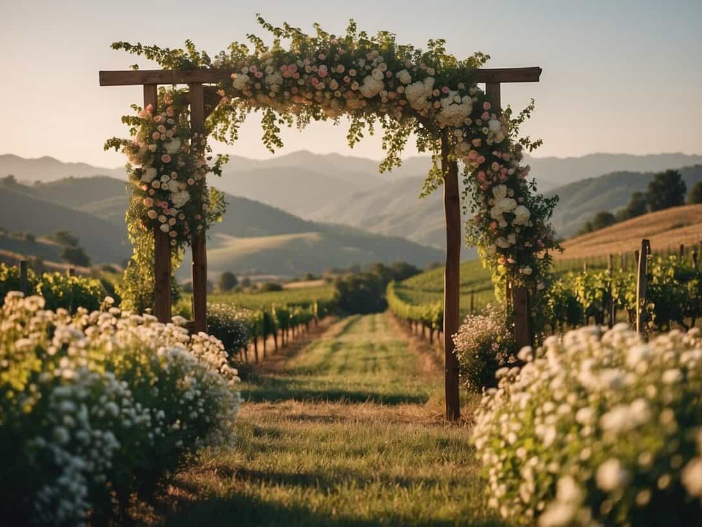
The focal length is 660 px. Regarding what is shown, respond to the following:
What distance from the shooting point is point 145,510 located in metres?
4.29

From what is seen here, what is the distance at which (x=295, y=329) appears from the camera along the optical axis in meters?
36.0

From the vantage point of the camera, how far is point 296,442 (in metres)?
6.21

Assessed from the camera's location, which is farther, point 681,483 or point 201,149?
point 201,149

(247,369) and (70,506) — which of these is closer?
(70,506)

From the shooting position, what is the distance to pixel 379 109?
8285 millimetres

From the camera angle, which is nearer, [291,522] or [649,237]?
[291,522]

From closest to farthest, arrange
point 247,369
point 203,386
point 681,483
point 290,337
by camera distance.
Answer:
point 681,483 < point 203,386 < point 247,369 < point 290,337

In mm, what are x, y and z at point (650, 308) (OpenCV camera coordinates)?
(6443, 978, 14215)

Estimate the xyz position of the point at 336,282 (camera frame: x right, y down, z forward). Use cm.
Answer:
(-156, 212, 7261)

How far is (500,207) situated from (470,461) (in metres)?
3.41

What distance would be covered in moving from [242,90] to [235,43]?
2.24 ft

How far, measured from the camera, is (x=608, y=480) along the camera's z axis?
221cm

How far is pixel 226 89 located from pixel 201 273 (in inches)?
96.0

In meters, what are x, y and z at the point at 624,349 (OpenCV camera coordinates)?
(1.45, 0.46, 3.50)

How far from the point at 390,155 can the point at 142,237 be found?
3467mm

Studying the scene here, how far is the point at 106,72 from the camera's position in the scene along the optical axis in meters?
8.24

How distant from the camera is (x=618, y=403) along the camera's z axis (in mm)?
2972

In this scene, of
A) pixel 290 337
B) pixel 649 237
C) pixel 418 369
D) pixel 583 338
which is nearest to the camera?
pixel 583 338

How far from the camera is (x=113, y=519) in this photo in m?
3.97

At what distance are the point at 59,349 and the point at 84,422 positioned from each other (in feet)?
3.63

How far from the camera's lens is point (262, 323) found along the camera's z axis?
2320 centimetres

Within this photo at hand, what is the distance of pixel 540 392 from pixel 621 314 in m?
17.6
